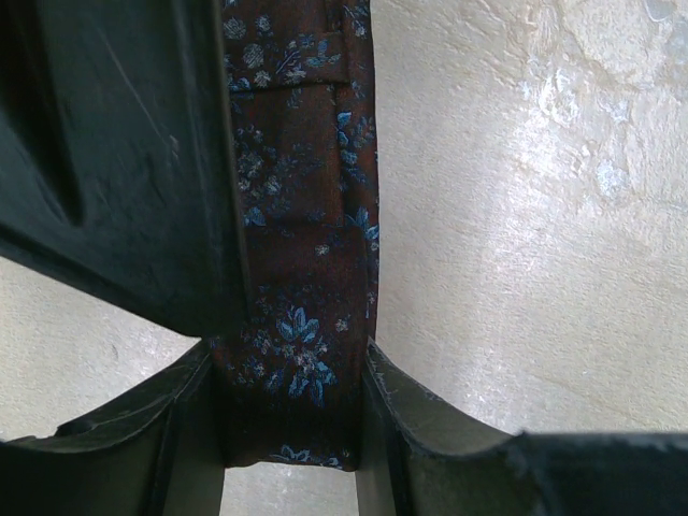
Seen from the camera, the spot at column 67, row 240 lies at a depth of 65 mm.
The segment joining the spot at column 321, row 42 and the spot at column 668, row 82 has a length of 111 mm.
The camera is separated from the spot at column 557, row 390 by 160 mm.
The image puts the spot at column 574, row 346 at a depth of 159 mm.
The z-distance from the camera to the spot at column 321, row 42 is 144 mm.
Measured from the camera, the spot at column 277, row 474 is 163 mm away.
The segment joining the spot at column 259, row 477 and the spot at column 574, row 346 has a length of 118 mm.
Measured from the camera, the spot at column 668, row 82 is 153 mm away.
